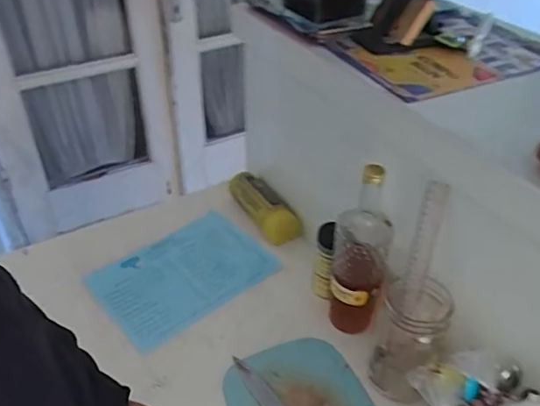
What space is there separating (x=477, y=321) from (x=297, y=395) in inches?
10.33

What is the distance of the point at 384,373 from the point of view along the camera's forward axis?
29.31 inches

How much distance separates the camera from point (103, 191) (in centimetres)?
193.8

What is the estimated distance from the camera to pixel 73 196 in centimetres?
183.8

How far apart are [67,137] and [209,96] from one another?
1.757 ft

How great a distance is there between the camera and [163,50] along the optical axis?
70.62 inches

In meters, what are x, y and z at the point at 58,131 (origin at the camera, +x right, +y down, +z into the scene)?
(-0.696, -0.236, 1.742)

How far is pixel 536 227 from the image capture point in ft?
1.831

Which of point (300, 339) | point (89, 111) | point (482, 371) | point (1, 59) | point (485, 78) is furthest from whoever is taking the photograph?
point (89, 111)

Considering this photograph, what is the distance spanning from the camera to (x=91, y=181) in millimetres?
1893

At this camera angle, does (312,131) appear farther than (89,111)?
No

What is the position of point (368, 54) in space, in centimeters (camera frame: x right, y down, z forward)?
(14.3, -21.5, 77.5)

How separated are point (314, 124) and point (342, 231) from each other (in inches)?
8.45

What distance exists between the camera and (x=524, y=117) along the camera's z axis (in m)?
0.807

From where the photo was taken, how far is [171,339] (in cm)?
82.8

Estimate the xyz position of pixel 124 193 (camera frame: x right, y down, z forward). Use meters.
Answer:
(-0.543, -0.036, 1.982)

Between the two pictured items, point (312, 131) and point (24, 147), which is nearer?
point (312, 131)

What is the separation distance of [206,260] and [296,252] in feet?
0.529

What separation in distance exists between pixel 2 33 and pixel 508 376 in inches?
63.06

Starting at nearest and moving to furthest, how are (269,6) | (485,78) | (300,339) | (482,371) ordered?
(482,371)
(485,78)
(300,339)
(269,6)

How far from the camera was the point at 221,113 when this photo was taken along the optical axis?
201.5cm

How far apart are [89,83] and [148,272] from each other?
40.30 inches

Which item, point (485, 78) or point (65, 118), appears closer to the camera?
point (485, 78)
